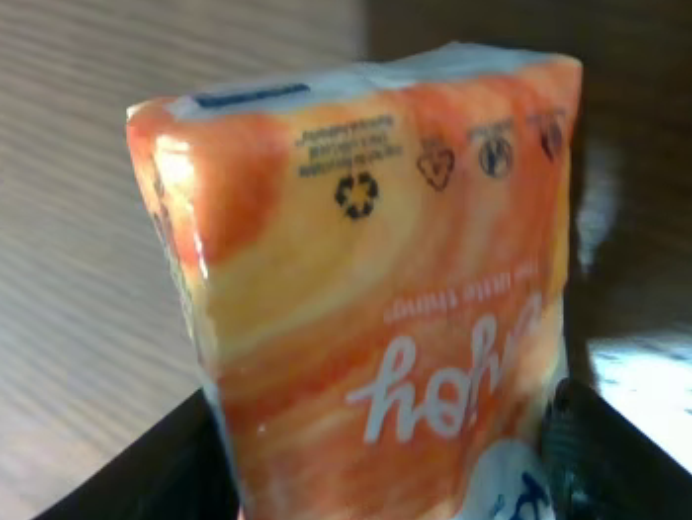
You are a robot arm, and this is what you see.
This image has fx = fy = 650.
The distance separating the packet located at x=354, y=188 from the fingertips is 4.4 centimeters.
